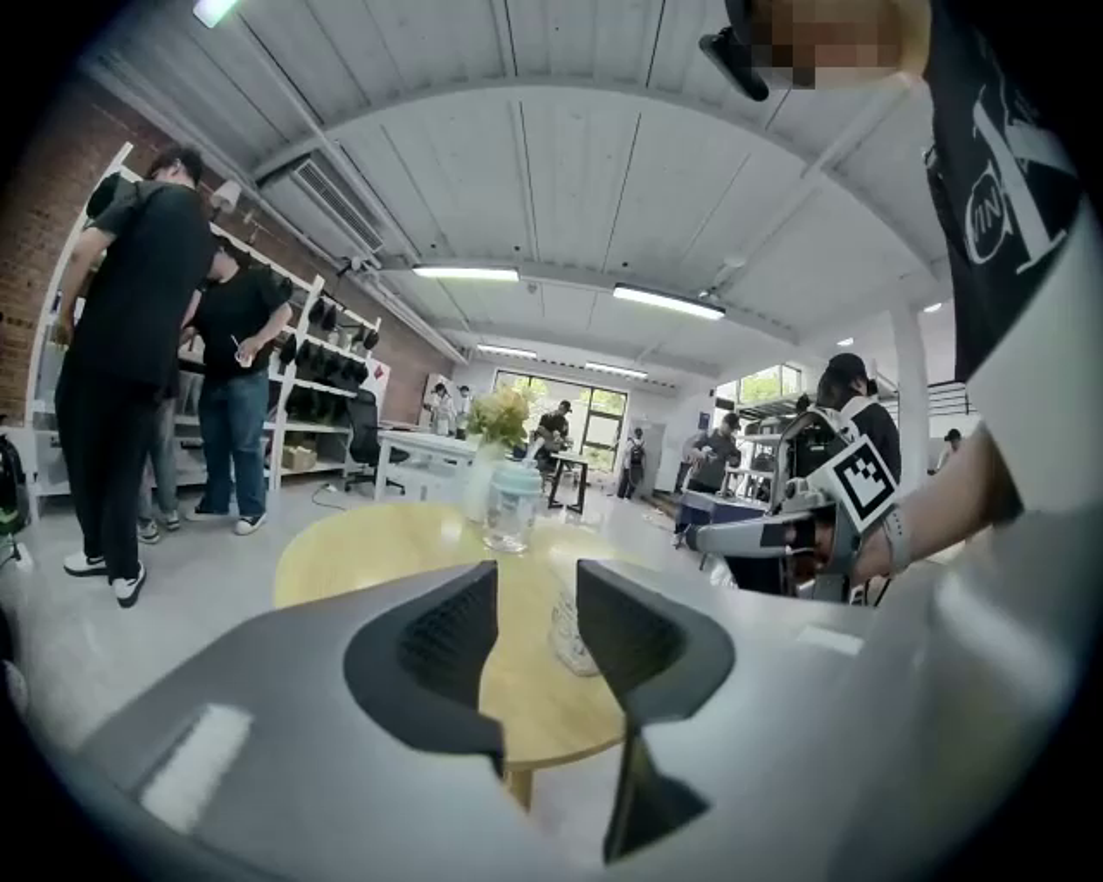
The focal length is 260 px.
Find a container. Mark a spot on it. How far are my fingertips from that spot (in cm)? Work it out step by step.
Where the fingertips would meet: pixel (562, 554), depth ≈ 11.0 cm
Container: pixel (514, 484), depth ≈ 43.2 cm
Forward = object depth - fingertip depth = 43.2 - 11.0 = 32.2 cm
Right of the fingertips ≈ -5.9 cm
Down from the fingertips ≈ 3.0 cm
Distance = √(forward² + right² + down²) = √(32.2² + (-5.9)² + 3.0²) = 32.9 cm
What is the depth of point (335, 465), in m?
2.494
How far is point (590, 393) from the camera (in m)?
5.072
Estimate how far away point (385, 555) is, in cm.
29.5
